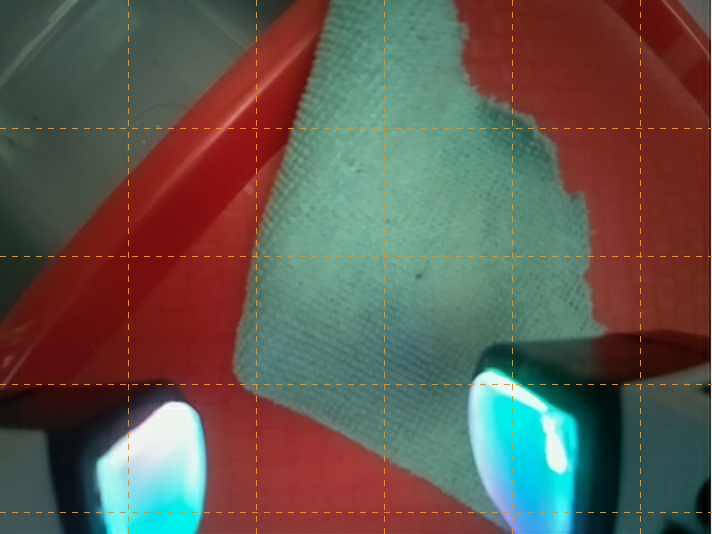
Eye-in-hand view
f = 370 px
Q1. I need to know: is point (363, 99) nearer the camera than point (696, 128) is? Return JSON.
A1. {"result": true}

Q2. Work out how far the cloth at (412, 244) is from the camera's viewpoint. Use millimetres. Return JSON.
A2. {"result_mm": 87}

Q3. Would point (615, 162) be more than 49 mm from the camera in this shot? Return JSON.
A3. {"result": true}

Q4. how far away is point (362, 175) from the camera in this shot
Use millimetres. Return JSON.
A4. {"result_mm": 82}

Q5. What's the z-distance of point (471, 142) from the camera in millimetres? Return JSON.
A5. {"result_mm": 88}

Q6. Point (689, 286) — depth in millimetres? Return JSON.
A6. {"result_mm": 95}

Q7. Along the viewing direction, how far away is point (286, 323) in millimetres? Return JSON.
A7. {"result_mm": 84}

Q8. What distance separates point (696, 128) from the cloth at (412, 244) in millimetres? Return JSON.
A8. {"result_mm": 100}

